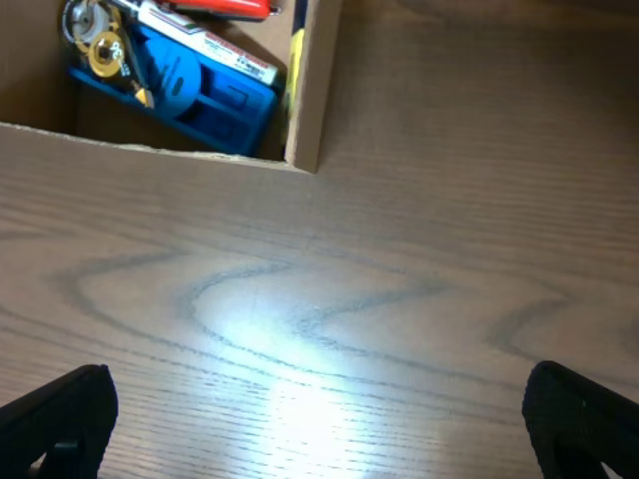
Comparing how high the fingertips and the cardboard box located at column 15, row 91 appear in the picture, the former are lower.
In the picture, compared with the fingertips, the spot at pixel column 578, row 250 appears higher.
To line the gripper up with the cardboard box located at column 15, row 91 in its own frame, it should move 18.8 centimetres left and 4.4 centimetres up.
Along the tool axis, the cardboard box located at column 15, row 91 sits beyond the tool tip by 20.5 centimetres.
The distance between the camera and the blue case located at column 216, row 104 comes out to 28.8 centimetres.
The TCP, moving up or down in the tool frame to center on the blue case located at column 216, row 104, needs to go 3.3 centimetres up.
